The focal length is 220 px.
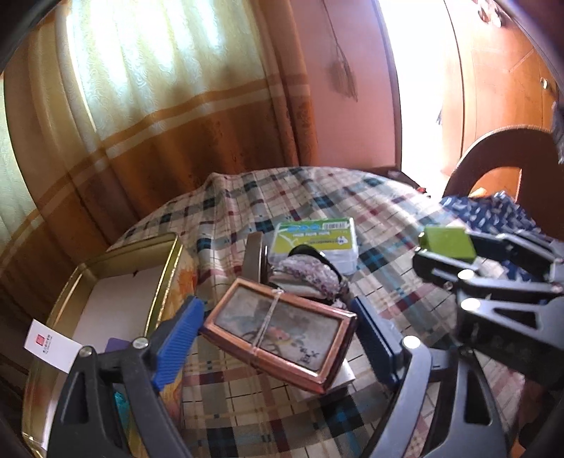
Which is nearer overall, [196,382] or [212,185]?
[196,382]

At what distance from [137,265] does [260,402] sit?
0.715 feet

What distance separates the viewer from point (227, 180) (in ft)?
1.209

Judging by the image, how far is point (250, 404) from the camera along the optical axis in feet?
0.380

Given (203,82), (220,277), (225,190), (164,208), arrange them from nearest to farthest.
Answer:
(220,277)
(225,190)
(164,208)
(203,82)

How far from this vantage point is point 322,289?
128 millimetres

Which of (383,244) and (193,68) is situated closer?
(383,244)

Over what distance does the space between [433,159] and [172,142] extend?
159.0 centimetres

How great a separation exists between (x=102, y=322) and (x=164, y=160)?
48.3cm

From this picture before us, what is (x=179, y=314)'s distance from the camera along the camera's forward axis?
0.090 m

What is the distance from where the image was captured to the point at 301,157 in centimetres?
60.7

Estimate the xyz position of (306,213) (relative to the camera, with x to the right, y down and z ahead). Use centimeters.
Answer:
(3.7, -3.4, 26.1)

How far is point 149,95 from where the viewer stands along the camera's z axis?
0.397 meters

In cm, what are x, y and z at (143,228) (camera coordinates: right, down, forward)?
(-23.1, -2.2, 32.6)

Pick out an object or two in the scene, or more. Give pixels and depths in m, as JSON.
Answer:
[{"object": "open gold tin", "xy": [116, 278], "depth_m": 0.236}]

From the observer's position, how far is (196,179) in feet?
1.977

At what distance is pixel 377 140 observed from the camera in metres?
0.804

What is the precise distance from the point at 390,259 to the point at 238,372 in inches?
6.34
